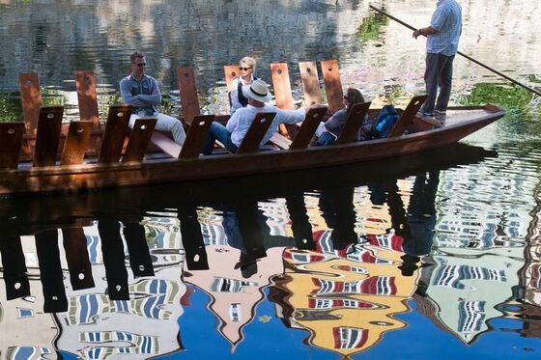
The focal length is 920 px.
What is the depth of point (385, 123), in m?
10.234
